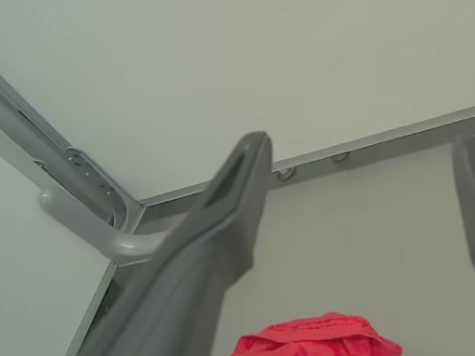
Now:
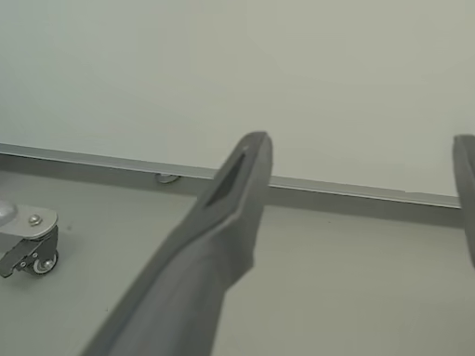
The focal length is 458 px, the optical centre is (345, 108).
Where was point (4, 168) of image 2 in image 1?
[166, 215]
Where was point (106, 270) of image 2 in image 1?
[273, 253]
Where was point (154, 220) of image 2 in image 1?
[291, 207]
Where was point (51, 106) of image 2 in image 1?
[184, 151]
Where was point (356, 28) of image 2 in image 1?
out of view
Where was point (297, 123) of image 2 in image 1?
[366, 87]
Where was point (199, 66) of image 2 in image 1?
[277, 75]
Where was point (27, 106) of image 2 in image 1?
[167, 158]
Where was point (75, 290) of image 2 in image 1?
[258, 274]
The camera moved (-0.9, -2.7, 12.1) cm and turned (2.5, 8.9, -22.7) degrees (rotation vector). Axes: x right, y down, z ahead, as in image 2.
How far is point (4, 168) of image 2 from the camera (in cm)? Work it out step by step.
Match in image 1: (166, 215)
Lens distortion: too large to triangulate
Depth ≈ 73.4 cm
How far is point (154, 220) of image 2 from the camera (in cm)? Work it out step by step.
Match in image 1: (291, 207)
Lens distortion: small
Without the rotation = (291, 207) rotated by (-2.5, -8.9, 22.7) degrees = (178, 187)
Shift in y = 187 - 220 = -33 px
Pixels from centre = 187 - 108 = 79 px
Depth = (focal length · move down - pixels from centre · move ahead) / shift = (458 · (-2.7) - 79 · 12.1) / (-33) = (-1236.6 - 955.9) / (-33) = -2192.5 / (-33) = 66.4 cm
